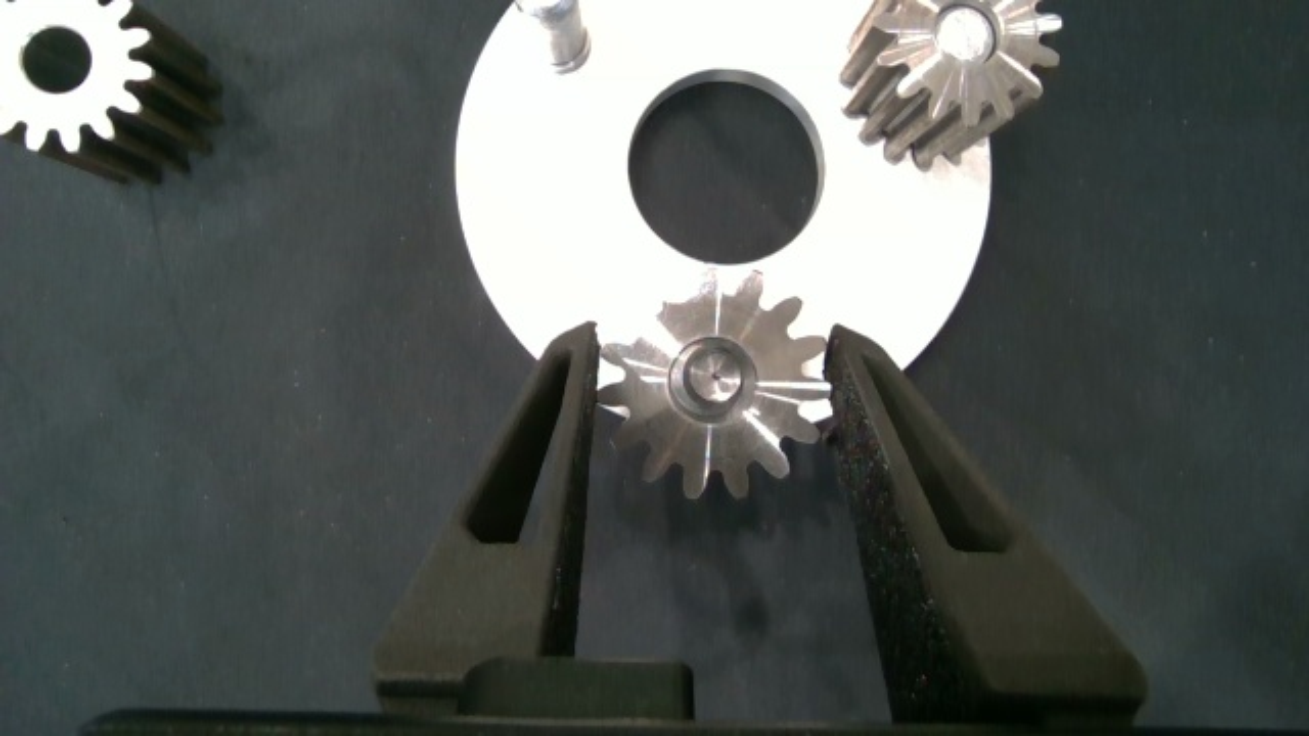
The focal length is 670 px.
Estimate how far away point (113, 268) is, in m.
0.17
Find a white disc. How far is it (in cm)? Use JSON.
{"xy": [575, 262], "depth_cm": 16.4}
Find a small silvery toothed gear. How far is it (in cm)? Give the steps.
Position in the image: (716, 389)
Edge pixels: (663, 307), (781, 477)
Span in the image = √((781 − 663)² + (477 − 307)²) = 207 px
Actual span ≈ 3.8 cm
Depth = focal length × actual span ÷ span in the image = 670 × 3.8 ÷ 207 = 12.3 cm
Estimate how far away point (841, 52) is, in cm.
16.6
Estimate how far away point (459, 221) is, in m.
0.17
